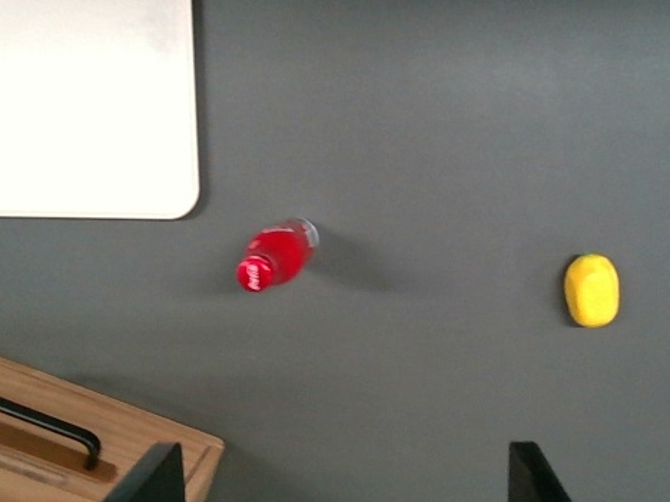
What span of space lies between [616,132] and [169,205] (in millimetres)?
484

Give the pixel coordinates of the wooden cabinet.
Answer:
(40,469)

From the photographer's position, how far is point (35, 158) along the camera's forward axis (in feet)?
2.024

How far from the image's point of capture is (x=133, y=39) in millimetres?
587

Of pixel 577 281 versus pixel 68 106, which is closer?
pixel 577 281

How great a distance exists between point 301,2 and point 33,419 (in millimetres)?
479

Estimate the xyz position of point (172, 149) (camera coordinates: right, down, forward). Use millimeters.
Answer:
(-172, -108, 603)

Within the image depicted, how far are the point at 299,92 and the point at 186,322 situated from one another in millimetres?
284

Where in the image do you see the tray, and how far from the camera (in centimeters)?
[55,83], 60.2 centimeters

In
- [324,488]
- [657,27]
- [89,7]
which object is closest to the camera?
[657,27]

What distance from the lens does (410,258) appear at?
60.3 centimetres

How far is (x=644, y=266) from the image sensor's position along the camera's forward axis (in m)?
0.584

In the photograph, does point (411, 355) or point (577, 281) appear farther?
point (411, 355)

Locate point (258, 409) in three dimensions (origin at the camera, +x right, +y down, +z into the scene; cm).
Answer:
(-8.8, 18.6, 64.7)

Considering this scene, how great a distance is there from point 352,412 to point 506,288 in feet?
0.746

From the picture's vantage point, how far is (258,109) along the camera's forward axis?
23.21 inches

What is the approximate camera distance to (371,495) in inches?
25.81

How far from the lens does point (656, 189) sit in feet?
1.869

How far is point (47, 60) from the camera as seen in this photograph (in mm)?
598
